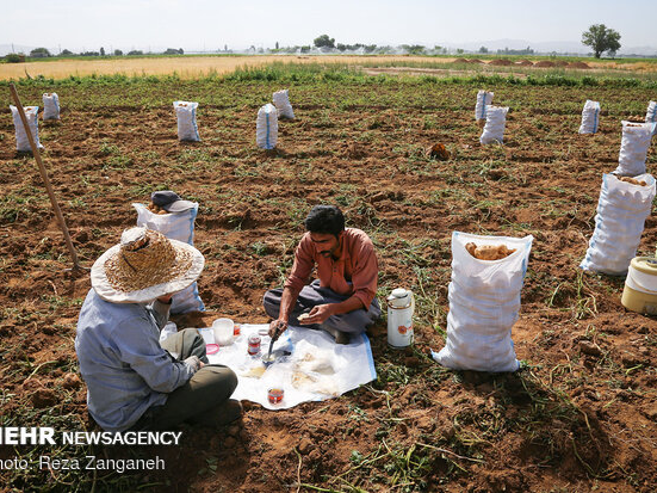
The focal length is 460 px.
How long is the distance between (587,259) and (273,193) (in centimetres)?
387

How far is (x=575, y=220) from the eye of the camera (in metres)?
5.43

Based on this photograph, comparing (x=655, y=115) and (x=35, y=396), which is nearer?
(x=35, y=396)

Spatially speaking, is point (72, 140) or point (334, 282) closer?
point (334, 282)

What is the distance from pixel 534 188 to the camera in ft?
21.5

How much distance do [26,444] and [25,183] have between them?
5.52m

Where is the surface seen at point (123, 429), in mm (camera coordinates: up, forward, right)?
(-919, 2329, -1033)

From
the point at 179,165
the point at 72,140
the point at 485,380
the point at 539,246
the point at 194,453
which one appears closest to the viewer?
the point at 194,453

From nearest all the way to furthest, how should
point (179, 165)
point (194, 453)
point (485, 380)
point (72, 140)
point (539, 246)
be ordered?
point (194, 453) < point (485, 380) < point (539, 246) < point (179, 165) < point (72, 140)

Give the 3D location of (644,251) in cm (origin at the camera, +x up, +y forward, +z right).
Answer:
(-5, 468, 319)

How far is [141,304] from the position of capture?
7.24ft

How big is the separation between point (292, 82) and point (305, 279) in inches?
704

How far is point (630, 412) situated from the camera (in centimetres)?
267

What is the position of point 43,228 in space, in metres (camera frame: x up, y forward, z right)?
(0.21, 5.41, -3.33)

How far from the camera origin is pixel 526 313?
3.75 metres

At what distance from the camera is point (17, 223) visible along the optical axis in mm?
5468

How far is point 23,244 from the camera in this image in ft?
16.1

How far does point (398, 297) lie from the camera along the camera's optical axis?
126 inches

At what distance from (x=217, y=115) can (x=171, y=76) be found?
12324 mm

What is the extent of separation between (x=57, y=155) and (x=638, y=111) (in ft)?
45.8

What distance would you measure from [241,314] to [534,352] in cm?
225

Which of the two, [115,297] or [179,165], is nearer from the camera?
[115,297]

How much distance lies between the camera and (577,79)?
64.2 feet
